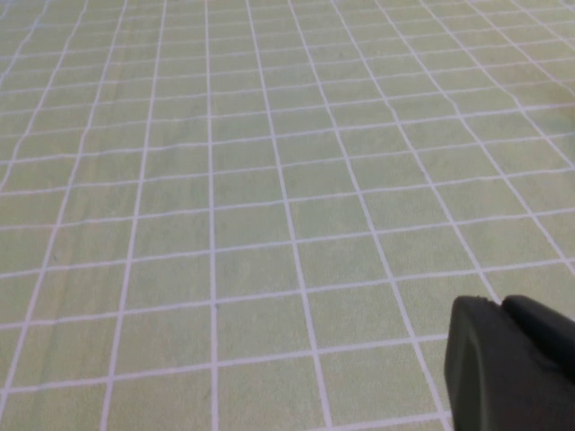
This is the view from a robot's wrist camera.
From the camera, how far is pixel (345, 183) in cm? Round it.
37cm.
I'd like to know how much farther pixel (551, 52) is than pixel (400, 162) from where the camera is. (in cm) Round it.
13cm.
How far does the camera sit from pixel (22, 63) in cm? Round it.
54cm.
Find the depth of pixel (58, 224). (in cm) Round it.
34cm.
